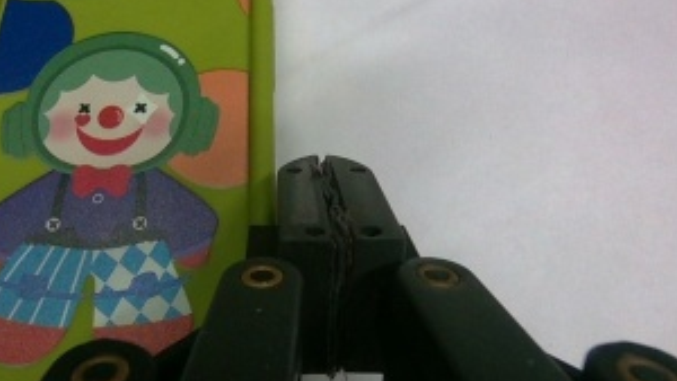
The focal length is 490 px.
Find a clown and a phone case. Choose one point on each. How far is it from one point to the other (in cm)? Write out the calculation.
Clown: at (104, 222), depth ~ 10.2 cm
Phone case: at (93, 195), depth ~ 10.4 cm
Offset across the image ~ 0.6 cm
Depth offset = 10.4 - 10.2 = 0.2 cm
Distance = sqrt(offset across the image**2 + depth offset**2) = sqrt(0.6**2 + 0.2**2) = 0.6 cm
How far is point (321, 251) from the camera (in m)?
0.074
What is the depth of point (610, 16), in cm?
13.7
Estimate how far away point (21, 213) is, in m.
0.103
